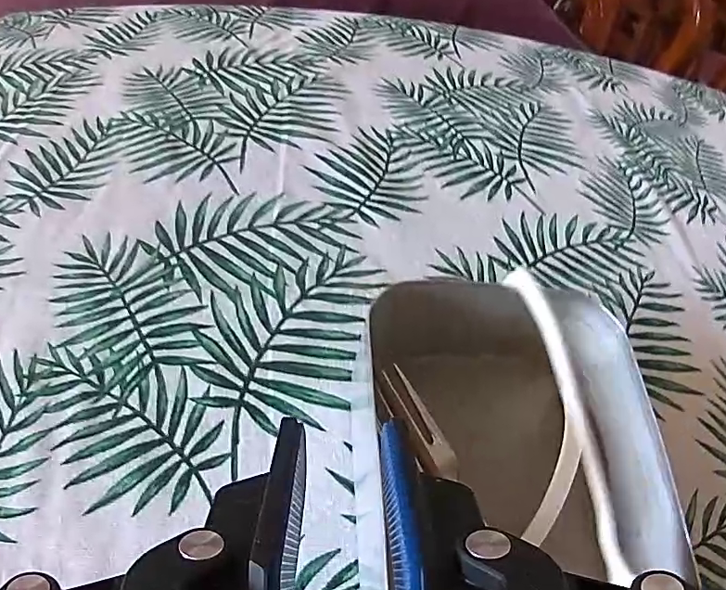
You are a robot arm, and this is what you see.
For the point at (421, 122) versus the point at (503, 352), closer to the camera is the point at (503, 352).
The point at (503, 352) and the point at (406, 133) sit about 8 inches from each other.
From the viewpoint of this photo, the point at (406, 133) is 16 inches away.
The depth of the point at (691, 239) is 16 inches.
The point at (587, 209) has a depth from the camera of 16 inches.
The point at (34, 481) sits 8 inches from the camera.
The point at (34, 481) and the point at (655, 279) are 15 inches apart.
